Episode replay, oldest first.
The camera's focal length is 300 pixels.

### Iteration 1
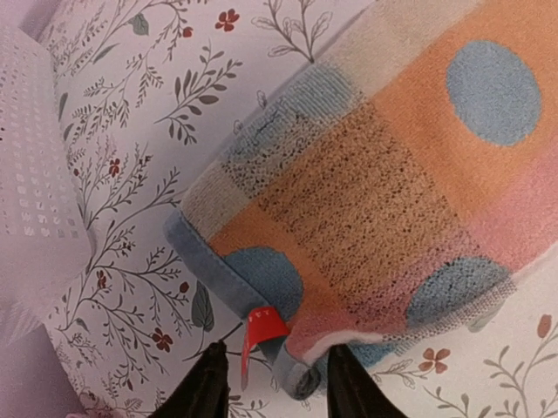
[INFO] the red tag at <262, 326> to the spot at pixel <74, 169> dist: 22 cm
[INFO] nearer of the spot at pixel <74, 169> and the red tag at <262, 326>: the red tag at <262, 326>

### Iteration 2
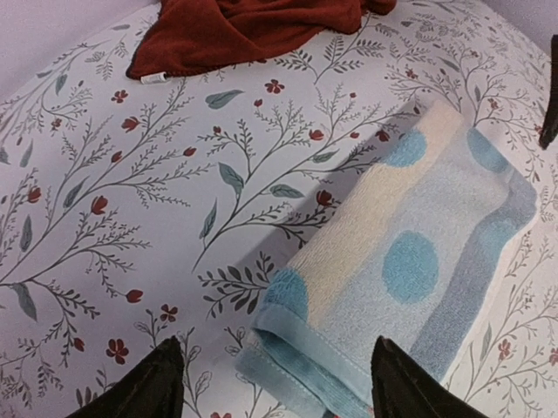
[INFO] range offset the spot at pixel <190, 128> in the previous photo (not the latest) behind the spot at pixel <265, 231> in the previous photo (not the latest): 4 cm
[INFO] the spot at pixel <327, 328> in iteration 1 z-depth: 11 cm
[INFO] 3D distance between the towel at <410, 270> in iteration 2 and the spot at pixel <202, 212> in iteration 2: 14 cm
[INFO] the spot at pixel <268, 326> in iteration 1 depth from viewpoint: 12 cm
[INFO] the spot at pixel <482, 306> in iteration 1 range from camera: 10 cm
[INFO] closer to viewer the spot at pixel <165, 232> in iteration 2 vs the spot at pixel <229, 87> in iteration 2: the spot at pixel <165, 232> in iteration 2
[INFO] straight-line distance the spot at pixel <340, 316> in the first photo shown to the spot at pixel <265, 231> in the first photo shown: 5 cm
